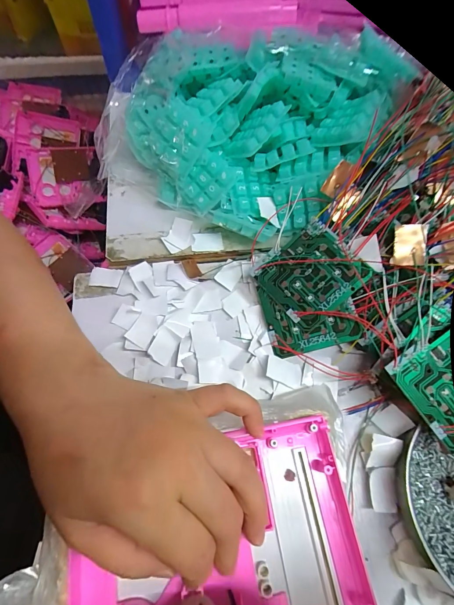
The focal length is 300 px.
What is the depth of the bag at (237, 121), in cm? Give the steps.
Opposite edges: (95, 131), (378, 131)
Actual size ~ 27.7 cm
Apparent size = 378 - 95 = 283 px
Distance = focal length * actual size / apparent size = 300 * 27.7 / 283 = 29.4 cm
